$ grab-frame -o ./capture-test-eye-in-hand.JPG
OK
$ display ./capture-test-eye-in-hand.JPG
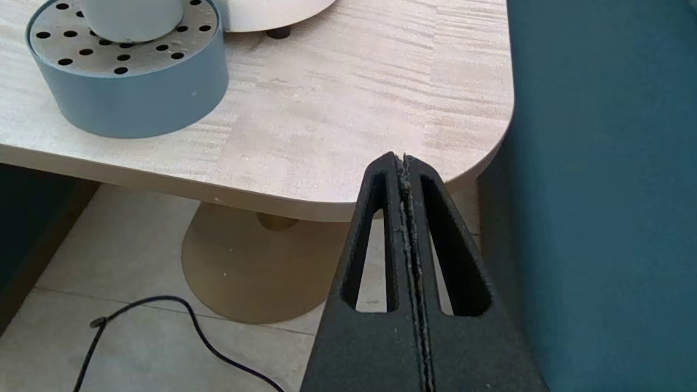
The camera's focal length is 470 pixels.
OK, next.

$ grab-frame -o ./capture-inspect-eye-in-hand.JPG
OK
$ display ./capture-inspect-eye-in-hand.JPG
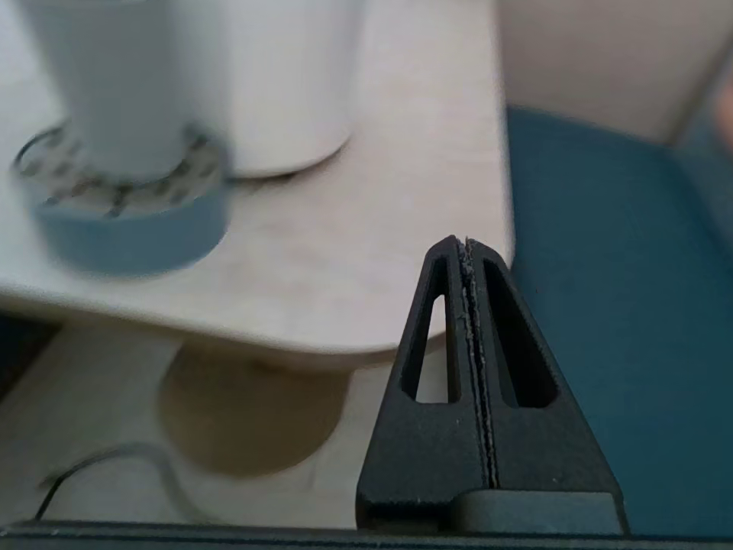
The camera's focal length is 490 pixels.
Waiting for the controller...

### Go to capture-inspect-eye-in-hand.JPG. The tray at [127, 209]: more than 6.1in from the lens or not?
Yes.

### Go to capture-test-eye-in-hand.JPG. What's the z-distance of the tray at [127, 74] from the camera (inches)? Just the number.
11.0

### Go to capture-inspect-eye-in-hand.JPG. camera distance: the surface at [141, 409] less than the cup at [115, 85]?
No.

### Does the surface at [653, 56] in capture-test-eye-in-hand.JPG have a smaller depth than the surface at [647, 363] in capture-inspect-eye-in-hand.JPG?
No.

